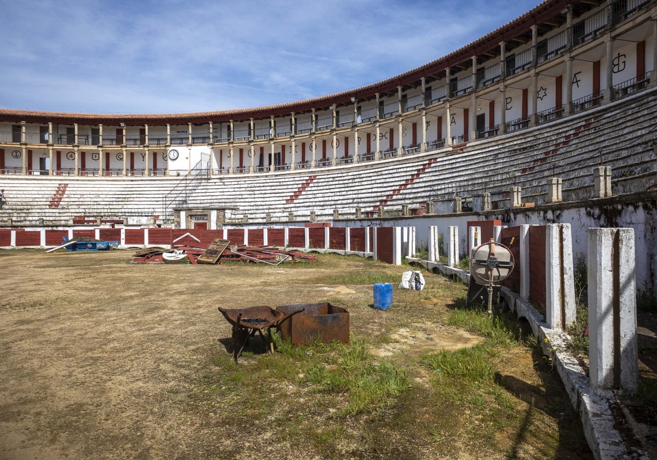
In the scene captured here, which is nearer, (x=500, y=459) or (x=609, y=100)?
(x=500, y=459)

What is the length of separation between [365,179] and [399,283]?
733 inches

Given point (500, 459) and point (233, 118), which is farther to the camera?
point (233, 118)

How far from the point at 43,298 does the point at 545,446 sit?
972cm

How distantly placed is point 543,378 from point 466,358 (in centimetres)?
77

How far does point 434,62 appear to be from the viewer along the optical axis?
90.7 feet

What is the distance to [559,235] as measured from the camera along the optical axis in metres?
4.84

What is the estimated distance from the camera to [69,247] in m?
24.9

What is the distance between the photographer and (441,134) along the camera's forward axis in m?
29.5

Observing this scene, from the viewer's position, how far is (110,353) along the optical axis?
5145mm

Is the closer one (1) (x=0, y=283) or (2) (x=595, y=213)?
(2) (x=595, y=213)

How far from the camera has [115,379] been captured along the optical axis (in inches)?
170

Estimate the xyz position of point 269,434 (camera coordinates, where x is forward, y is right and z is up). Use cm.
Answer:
(321, -46, -159)

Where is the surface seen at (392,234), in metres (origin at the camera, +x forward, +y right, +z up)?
(15.73, 2.45, -0.16)

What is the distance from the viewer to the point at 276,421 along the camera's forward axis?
3.41 metres

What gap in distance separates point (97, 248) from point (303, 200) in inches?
526

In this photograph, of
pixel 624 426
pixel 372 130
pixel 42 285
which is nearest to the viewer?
pixel 624 426

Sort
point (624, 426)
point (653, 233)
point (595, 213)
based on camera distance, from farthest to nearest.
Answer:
point (595, 213), point (653, 233), point (624, 426)

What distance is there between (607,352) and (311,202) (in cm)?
2557

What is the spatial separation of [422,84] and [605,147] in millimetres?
18097

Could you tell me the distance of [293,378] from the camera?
4293mm

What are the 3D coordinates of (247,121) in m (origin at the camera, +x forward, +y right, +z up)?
(39.59, -7.81, 10.38)

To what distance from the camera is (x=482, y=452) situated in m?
2.93
